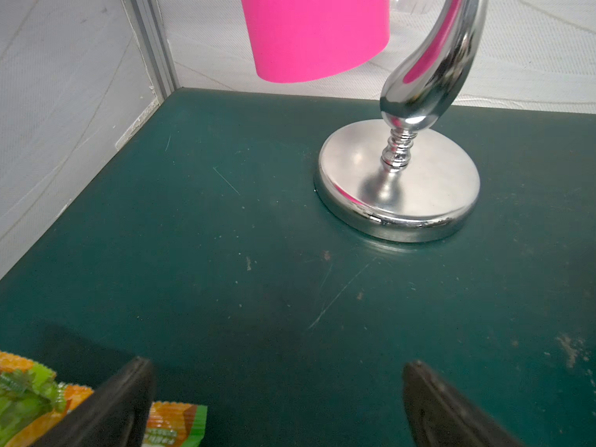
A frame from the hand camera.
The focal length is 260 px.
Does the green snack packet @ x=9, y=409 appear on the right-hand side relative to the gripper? no
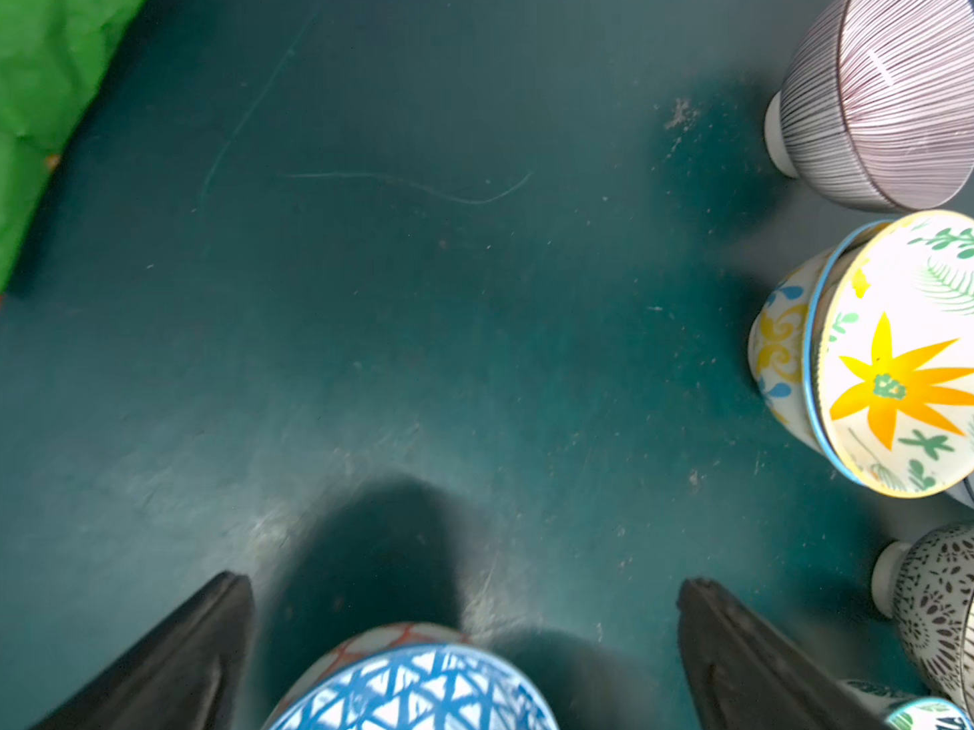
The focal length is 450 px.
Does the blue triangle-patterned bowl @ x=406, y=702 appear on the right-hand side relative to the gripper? no
